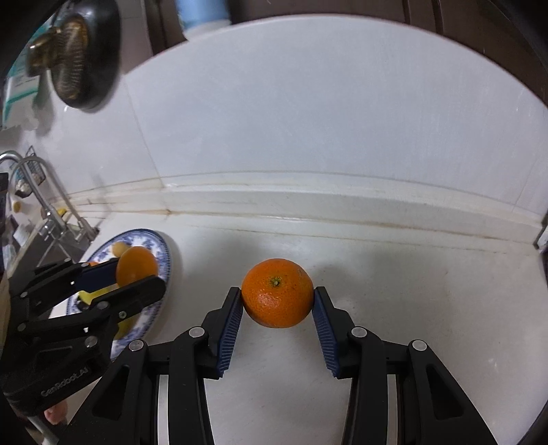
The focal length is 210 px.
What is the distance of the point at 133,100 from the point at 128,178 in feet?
0.531

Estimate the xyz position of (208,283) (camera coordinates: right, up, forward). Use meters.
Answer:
(-0.077, -0.054, 0.224)

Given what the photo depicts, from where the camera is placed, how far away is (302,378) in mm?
145

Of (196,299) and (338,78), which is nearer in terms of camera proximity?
(338,78)

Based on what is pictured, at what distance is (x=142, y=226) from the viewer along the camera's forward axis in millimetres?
319

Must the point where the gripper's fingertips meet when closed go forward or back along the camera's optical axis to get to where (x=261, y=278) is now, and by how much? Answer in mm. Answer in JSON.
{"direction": "back", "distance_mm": 22}

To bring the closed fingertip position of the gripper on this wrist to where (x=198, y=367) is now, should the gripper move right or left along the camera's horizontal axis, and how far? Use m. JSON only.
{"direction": "left", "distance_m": 0.029}

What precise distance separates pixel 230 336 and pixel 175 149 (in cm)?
26.6

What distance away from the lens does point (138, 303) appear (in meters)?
0.103

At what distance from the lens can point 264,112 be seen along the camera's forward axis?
0.650 feet

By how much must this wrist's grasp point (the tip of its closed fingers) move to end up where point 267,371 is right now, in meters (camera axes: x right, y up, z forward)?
(-0.010, -0.080, 0.024)

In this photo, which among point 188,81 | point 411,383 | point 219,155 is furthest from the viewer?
point 219,155

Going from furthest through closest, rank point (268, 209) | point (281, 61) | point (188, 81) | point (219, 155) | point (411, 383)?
point (268, 209) → point (219, 155) → point (188, 81) → point (281, 61) → point (411, 383)

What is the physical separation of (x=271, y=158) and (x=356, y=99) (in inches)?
4.71

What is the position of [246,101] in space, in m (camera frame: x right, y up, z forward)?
(-0.033, 0.144, 0.192)

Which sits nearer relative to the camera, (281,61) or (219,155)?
(281,61)

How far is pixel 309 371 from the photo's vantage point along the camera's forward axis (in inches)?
5.90

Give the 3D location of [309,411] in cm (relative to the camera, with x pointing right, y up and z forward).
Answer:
(2.6, -14.1, 12.4)

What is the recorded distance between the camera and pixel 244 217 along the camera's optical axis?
0.294 metres

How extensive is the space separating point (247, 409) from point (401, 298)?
7.05 inches

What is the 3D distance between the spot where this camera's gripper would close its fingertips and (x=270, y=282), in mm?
28

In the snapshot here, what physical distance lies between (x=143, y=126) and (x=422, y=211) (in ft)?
1.302

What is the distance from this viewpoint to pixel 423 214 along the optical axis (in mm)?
222

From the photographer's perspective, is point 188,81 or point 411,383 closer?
point 411,383

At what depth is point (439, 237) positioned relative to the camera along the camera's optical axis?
22.5 centimetres

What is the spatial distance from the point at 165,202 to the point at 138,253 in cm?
22.1

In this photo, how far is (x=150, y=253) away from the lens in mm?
135
